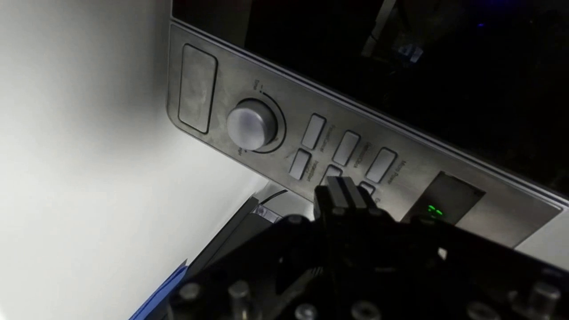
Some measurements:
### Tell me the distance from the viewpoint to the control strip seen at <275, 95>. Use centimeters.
18.7 centimeters

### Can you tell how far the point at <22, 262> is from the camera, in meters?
0.200 meters

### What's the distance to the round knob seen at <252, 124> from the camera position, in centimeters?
19.2 centimeters

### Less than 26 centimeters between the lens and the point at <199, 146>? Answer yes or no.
no

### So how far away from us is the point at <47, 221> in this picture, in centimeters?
20.2 centimeters

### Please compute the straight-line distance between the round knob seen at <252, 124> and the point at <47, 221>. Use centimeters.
14.1 centimeters

